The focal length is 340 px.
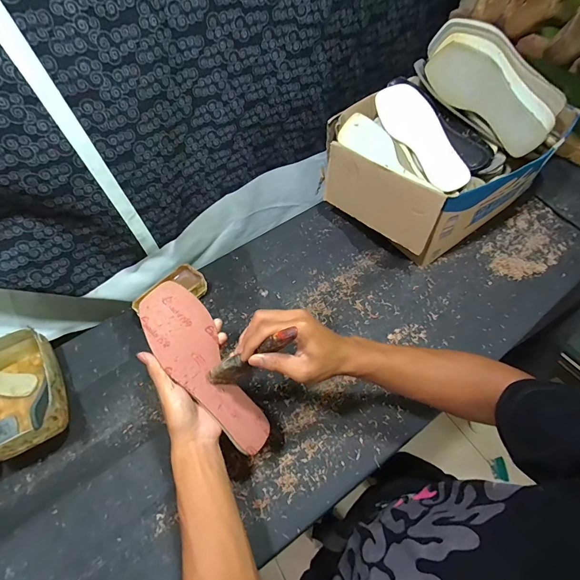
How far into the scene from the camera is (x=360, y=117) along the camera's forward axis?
2.065ft

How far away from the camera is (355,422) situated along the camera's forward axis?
1.692ft

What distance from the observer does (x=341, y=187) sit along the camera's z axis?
0.643 metres

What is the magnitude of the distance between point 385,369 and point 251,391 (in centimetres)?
23.9

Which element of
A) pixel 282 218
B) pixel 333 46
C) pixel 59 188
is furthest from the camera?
pixel 282 218

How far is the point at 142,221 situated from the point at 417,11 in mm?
776

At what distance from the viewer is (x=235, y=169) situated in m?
0.820

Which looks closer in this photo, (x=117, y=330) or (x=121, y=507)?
(x=121, y=507)

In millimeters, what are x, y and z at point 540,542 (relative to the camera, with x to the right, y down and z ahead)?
(166, 168, 228)

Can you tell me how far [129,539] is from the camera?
45.7 centimetres

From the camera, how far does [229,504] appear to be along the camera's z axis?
0.380m

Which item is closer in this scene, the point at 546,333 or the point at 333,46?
the point at 333,46

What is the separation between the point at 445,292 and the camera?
2.069ft

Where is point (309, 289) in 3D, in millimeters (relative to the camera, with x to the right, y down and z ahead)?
(38, -1, 681)

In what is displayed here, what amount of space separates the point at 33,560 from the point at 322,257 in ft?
2.076

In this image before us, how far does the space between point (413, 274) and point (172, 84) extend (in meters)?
0.551

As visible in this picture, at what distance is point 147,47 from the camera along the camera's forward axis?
1.752 feet

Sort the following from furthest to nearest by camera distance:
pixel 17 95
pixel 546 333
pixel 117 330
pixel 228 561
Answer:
pixel 546 333 → pixel 117 330 → pixel 17 95 → pixel 228 561

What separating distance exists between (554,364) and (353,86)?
2.730 feet

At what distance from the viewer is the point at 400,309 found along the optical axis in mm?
615

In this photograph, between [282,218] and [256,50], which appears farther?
[282,218]

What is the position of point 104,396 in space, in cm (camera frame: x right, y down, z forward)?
(-31.0, 17.9, 57.5)

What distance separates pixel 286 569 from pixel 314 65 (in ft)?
4.760
